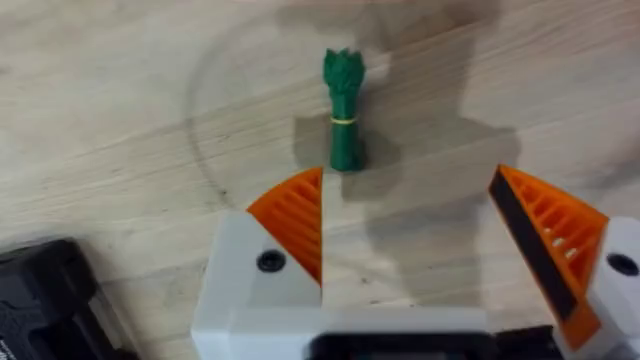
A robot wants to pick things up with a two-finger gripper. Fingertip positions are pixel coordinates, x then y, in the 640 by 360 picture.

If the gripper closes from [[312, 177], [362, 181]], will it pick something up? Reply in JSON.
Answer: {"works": false, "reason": "slips"}

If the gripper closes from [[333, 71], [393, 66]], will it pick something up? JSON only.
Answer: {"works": false, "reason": "finger_hits_object"}

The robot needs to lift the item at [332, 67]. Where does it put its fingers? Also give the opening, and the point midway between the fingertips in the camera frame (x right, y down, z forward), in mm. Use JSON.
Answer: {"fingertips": [[320, 113], [371, 114]], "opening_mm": 41, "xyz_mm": [24, -57, 298]}

